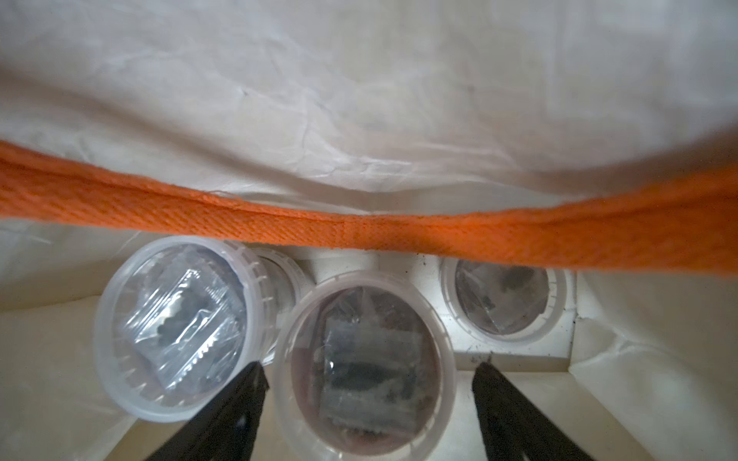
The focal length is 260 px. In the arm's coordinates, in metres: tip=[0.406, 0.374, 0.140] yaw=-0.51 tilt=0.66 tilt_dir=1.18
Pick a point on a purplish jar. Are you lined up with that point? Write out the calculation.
Purplish jar: at (364, 370)
Going straight down, the gripper lands at: (369, 375)
Gap right in the image ~ -0.002 m
Gap up in the image ~ 0.001 m
Image right, in the arm's axes = (cos(yaw), sin(yaw)) = (cos(-0.51), sin(-0.51)) = (0.873, -0.488)
Image up, in the arm's axes = (-sin(yaw), cos(yaw)) = (0.488, 0.873)
Move = gap right * image right + gap up * image up = -0.002 * (0.873, -0.488) + 0.001 * (0.488, 0.873) = (-0.001, 0.002) m
Goal = tip + move = (0.406, 0.374) + (-0.001, 0.002) = (0.405, 0.376) m
Distance to move = sqrt((-0.001)**2 + 0.002**2) = 0.002 m
Lined up (within 0.02 m)? 0.002 < 0.02, so yes
